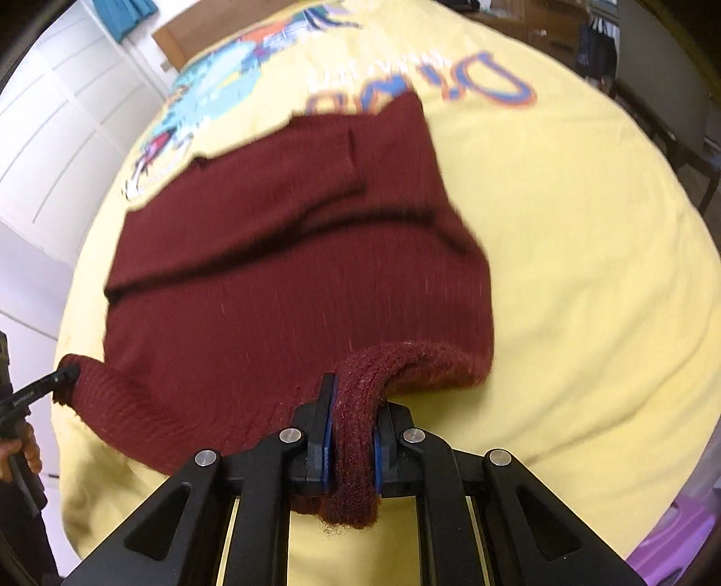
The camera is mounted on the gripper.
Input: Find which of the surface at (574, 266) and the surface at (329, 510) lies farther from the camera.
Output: surface at (574, 266)
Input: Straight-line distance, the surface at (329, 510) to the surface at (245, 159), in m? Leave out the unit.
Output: 0.379
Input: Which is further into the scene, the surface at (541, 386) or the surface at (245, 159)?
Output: surface at (245, 159)
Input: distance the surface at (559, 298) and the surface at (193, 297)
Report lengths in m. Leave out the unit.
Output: 0.339
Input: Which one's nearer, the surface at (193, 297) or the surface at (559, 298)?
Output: surface at (559, 298)
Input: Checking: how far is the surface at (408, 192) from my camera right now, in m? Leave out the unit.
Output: 0.213
